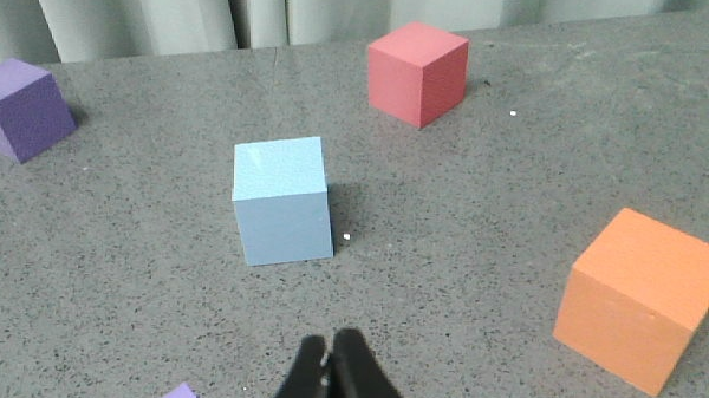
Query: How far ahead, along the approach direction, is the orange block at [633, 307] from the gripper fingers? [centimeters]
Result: 15.5 centimeters
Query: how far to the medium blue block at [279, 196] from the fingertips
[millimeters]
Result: 252 millimeters
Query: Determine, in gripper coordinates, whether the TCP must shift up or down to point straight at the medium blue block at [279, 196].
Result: down
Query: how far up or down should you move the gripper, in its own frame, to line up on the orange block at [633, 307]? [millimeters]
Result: 70 millimeters down
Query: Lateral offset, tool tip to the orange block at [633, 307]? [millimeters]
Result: 145 millimeters to the right
